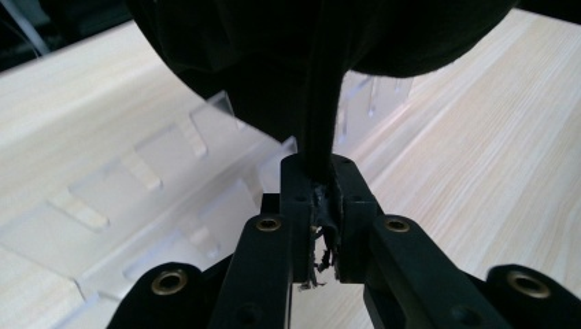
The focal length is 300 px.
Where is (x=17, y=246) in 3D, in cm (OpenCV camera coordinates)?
(-14.0, 4.2, 15.1)

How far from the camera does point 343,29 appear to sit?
7.2 cm

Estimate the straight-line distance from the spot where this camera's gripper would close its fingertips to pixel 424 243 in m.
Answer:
0.052

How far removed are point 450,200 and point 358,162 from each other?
7.4cm

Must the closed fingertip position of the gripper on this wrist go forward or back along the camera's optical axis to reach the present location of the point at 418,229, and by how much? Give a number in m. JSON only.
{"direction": "back", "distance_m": 0.042}

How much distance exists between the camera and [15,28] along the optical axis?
1191 mm

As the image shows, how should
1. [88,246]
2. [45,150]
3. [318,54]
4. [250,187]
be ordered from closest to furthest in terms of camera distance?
[318,54]
[250,187]
[88,246]
[45,150]

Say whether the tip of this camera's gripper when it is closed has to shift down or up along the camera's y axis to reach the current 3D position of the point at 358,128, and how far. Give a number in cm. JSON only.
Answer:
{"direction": "up", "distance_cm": 3.6}

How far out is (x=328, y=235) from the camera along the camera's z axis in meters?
0.088

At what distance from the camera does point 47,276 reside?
203 millimetres

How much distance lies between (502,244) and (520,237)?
0.58 inches

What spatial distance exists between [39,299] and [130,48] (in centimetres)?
30.4

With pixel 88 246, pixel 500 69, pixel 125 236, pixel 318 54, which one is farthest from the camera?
pixel 500 69

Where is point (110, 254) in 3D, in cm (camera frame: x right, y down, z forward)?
(-12.5, 6.3, 20.6)

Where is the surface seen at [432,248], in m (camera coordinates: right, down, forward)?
(0.031, 0.018, 0.064)

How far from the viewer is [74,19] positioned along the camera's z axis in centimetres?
88.2

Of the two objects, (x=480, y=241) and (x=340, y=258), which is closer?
(x=340, y=258)

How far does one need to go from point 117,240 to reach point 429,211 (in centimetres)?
22.3

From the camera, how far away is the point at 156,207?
21.2cm

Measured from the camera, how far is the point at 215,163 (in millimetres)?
232

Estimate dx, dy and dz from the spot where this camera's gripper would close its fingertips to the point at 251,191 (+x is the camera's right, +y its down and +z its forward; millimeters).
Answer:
(-31, 8, 51)

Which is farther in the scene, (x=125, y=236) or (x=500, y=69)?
(x=500, y=69)

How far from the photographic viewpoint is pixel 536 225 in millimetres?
205

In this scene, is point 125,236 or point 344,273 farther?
point 125,236

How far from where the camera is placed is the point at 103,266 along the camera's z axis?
0.670ft

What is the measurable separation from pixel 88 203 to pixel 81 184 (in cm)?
1.4

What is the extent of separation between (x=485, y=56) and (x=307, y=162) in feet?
1.119
